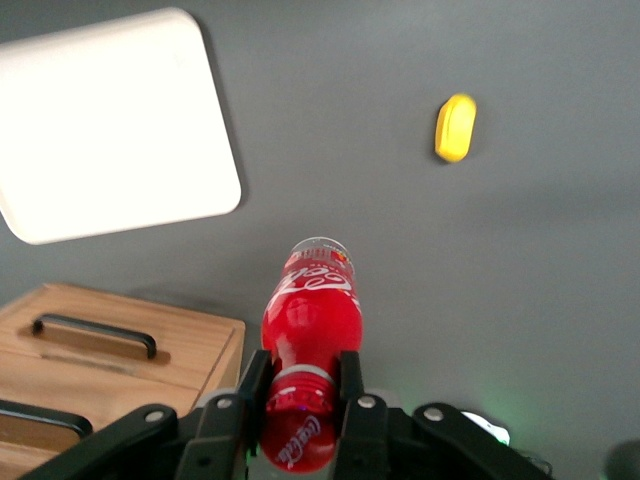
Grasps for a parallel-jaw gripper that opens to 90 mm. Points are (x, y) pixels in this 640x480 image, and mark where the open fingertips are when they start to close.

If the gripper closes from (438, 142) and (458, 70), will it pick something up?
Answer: No

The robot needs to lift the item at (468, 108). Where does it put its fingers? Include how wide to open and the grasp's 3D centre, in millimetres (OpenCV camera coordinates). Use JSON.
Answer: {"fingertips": [[425, 143], [479, 112]], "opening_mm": 77, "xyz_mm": [166, -147, 502]}

